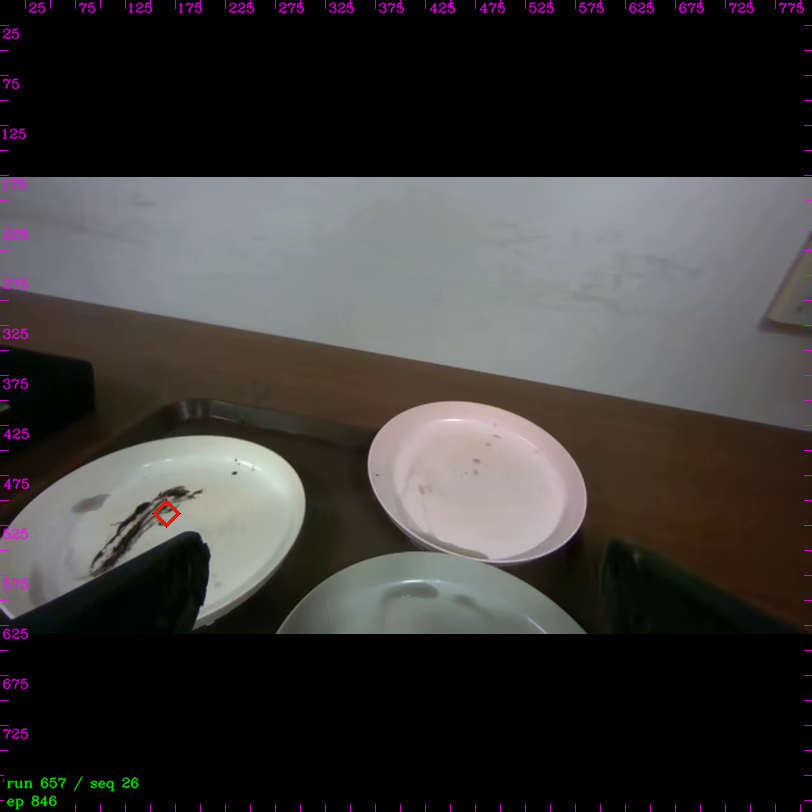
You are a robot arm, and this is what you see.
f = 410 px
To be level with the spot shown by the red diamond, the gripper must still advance 176 mm.
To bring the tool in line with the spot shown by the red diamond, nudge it left.
